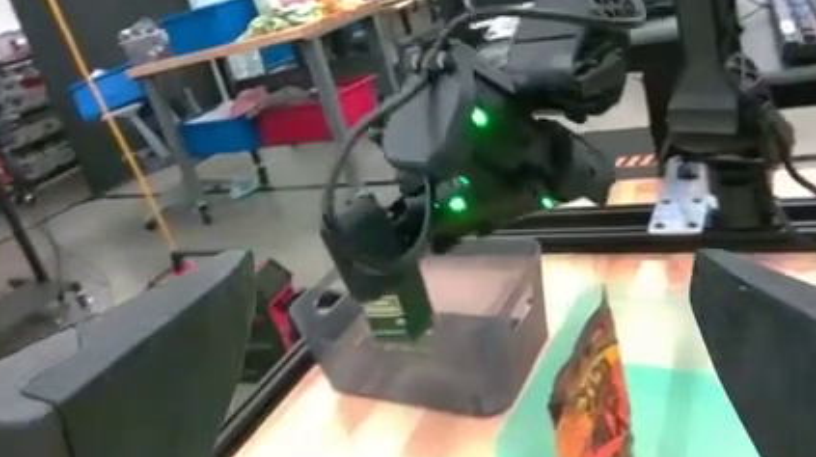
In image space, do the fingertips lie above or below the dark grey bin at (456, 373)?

above

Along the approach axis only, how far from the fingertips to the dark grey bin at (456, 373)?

approximately 288 millimeters

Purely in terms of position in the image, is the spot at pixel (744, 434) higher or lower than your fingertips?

lower

